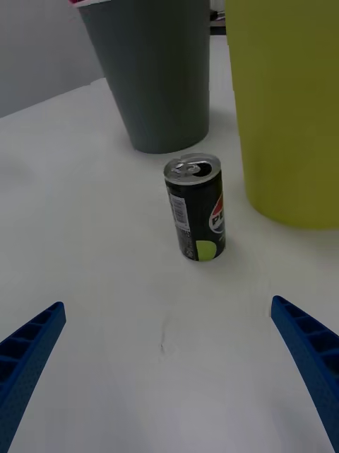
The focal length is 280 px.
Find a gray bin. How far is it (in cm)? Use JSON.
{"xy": [158, 68], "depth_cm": 39.5}
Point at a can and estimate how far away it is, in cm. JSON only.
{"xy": [194, 191], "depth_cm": 23.9}
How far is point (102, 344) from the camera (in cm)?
24.3
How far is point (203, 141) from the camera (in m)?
0.50
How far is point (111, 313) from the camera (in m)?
0.27
